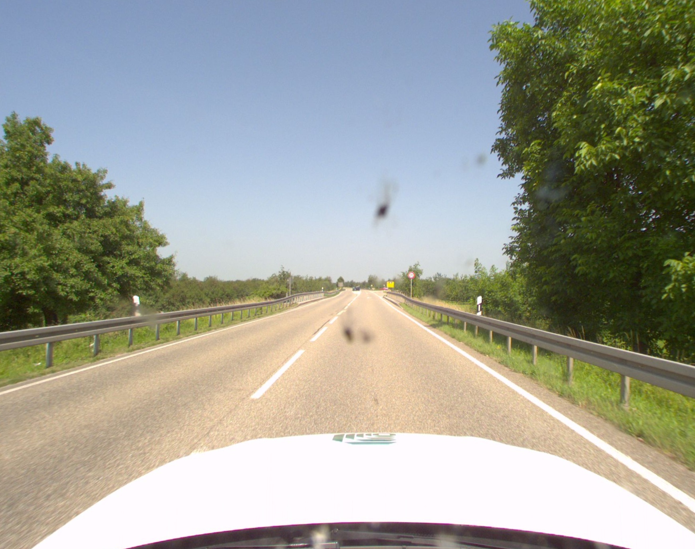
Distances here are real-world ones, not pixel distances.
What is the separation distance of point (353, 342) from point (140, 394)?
6059mm

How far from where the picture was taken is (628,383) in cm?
476

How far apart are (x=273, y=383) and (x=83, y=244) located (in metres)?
10.7

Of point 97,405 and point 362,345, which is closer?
point 97,405

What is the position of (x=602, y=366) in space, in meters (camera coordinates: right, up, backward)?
(3.44, -1.23, -5.10)

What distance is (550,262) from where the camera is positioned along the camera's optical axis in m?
11.0

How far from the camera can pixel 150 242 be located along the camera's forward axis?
15.5 m

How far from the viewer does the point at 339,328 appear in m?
14.8

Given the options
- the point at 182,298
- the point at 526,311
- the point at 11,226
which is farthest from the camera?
the point at 182,298

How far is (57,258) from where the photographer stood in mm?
12600

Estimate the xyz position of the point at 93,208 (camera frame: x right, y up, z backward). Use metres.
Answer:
(-9.56, 2.45, -15.01)

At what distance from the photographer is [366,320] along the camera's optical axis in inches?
728

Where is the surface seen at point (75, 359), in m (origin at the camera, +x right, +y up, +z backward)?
(-6.49, -2.03, -9.41)

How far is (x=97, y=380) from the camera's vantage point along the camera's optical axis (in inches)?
257

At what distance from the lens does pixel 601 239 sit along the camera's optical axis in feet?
27.1

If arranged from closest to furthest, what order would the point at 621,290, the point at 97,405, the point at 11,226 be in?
1. the point at 97,405
2. the point at 621,290
3. the point at 11,226

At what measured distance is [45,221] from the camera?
44.7 feet

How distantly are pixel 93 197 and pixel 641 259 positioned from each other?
58.1ft

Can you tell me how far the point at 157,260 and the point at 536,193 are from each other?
13.9 m

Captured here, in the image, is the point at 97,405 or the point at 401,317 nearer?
the point at 97,405

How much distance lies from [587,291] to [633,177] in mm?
3568

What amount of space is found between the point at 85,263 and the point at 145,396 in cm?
946

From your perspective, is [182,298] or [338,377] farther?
[182,298]
